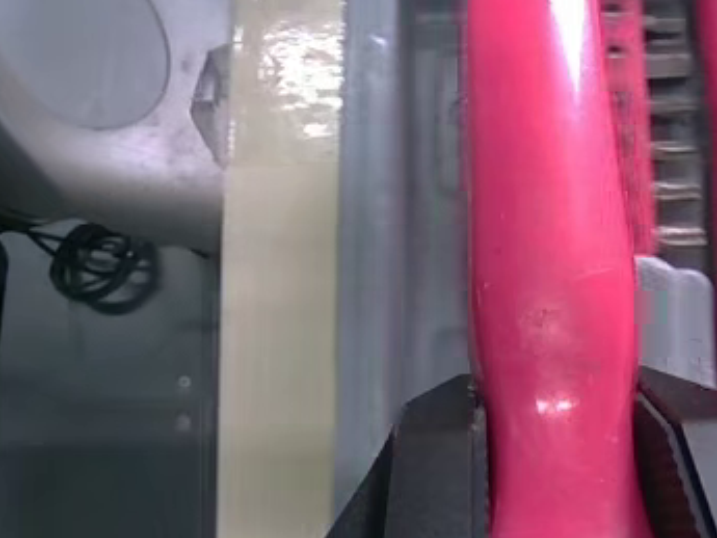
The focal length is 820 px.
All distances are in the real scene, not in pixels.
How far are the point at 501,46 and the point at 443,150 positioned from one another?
0.137ft

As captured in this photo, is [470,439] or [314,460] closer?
[470,439]

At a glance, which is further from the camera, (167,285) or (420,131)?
(167,285)

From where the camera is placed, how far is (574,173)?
9.3 centimetres

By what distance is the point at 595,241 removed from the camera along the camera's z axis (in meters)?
0.089

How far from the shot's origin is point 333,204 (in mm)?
154

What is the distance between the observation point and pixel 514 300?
89mm

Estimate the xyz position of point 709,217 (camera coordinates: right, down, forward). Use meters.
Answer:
(0.061, -0.009, 0.135)

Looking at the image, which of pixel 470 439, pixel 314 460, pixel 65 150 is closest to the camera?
pixel 470 439

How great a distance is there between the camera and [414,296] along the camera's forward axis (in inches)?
5.52

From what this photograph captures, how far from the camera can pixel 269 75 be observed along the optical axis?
16.2 centimetres

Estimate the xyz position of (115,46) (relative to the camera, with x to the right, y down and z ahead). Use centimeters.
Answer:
(-7.4, -6.8, 26.8)

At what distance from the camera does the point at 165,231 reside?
30.8cm

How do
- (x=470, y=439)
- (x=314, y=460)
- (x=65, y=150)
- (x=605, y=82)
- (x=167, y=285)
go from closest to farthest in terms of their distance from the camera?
1. (x=470, y=439)
2. (x=605, y=82)
3. (x=314, y=460)
4. (x=65, y=150)
5. (x=167, y=285)

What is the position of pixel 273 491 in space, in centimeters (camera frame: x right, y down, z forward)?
(-1.5, 3.9, 14.5)

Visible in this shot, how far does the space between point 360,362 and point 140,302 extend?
0.844 meters

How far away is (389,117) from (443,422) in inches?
2.89

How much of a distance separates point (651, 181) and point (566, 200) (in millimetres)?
50

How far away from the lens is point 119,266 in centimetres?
94.7

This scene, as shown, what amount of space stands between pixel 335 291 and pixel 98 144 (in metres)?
0.142

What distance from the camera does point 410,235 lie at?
14.3 cm

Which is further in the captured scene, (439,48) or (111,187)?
(111,187)
